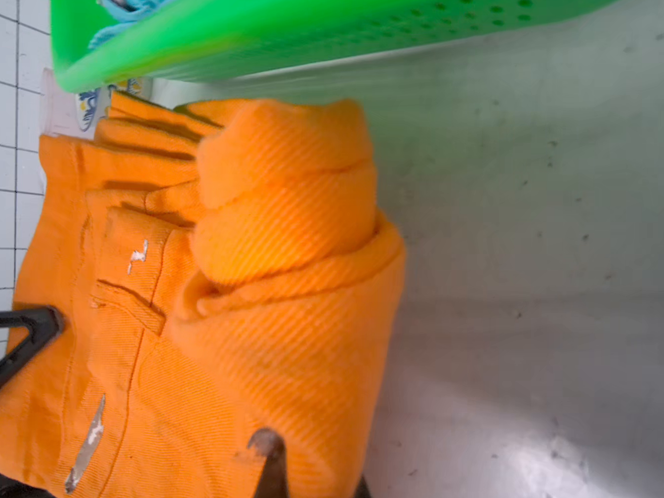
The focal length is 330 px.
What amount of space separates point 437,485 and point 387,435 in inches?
1.05

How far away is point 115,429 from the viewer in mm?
187

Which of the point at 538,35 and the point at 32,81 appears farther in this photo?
the point at 32,81

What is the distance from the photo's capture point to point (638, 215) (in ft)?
0.334

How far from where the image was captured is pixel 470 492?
12.8cm

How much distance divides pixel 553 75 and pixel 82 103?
478 millimetres

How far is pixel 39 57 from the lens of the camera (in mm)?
497

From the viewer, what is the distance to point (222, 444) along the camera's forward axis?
155 millimetres

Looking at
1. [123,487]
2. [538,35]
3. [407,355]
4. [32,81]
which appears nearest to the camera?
[538,35]

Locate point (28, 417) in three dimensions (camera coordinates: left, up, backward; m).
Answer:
(0.198, -0.103, -0.202)

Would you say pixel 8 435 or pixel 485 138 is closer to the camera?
pixel 485 138

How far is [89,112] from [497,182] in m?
0.459

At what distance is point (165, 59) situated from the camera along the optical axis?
0.423 ft

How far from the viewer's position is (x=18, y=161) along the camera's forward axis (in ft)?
1.637

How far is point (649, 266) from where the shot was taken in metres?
0.100

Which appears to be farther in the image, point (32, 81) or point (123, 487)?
point (32, 81)

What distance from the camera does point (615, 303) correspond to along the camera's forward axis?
0.342 ft

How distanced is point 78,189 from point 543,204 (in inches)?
11.11

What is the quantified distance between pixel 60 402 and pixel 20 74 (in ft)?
1.721

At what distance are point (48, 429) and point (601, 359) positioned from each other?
295mm

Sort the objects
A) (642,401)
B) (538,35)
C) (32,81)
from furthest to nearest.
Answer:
(32,81), (538,35), (642,401)

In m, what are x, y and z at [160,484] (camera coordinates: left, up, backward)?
(0.092, -0.118, -0.169)

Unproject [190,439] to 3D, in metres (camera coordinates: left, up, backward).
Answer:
(0.072, -0.090, -0.161)
